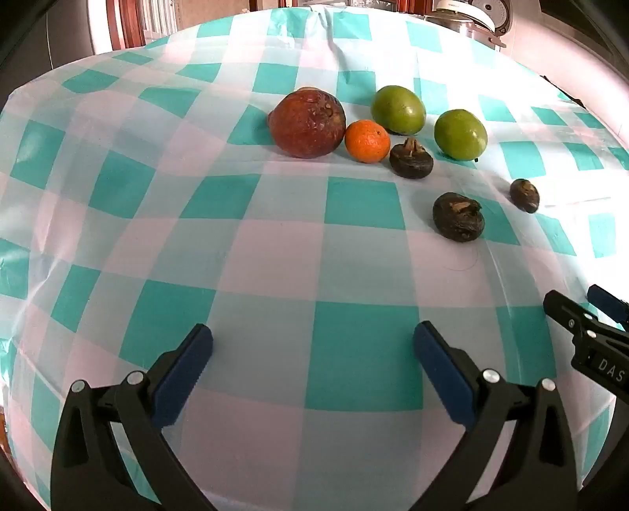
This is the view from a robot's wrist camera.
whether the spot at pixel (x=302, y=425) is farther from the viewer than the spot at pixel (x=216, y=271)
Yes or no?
No
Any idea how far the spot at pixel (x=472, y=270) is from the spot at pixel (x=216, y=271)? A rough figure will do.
Close to 16 centimeters.
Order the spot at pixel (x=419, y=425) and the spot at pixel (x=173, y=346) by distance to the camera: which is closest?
The spot at pixel (x=419, y=425), I think.
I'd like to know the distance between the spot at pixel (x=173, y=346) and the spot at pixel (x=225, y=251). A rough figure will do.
~7 centimeters
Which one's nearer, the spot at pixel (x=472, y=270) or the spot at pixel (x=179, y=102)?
The spot at pixel (x=472, y=270) is closer.
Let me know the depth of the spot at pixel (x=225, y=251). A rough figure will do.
It's 15 centimeters away.
